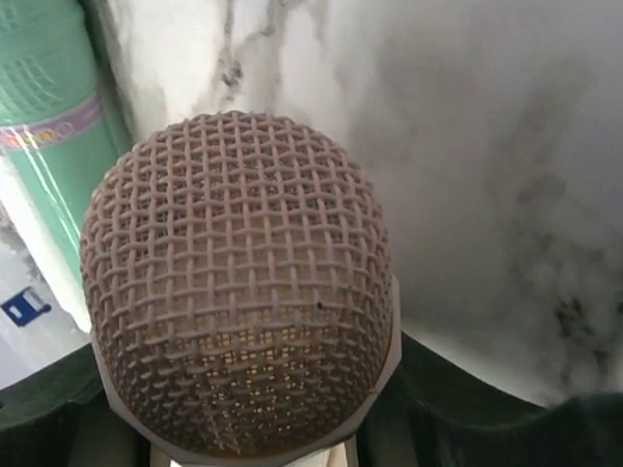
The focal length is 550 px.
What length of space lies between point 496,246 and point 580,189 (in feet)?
0.070

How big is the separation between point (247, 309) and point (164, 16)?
10.0cm

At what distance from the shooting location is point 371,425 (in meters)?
0.096

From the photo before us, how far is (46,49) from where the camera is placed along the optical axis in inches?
5.95

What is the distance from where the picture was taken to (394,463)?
7.9 cm

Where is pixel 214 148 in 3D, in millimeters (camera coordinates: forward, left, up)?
(86, 15, 13)

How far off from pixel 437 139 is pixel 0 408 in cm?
8.4

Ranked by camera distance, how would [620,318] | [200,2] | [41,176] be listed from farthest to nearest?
[41,176] → [200,2] → [620,318]

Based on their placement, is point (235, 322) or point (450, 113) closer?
point (235, 322)

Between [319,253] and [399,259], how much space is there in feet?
0.172

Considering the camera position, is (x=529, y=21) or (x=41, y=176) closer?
(x=529, y=21)

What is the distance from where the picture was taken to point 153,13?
0.145m

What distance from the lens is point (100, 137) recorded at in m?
0.178

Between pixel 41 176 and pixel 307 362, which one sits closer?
pixel 307 362

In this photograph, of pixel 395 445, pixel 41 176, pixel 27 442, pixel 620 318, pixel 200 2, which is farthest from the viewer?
pixel 41 176

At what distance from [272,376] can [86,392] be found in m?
0.028

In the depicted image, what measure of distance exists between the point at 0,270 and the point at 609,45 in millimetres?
426

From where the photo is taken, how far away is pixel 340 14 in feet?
0.342

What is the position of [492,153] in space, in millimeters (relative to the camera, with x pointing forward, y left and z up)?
(98, -32, 14)

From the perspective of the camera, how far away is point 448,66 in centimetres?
9.5

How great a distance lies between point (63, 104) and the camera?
0.531 ft

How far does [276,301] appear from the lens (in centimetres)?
7.7

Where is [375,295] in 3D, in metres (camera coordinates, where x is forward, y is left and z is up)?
(0.086, -0.010, -0.010)
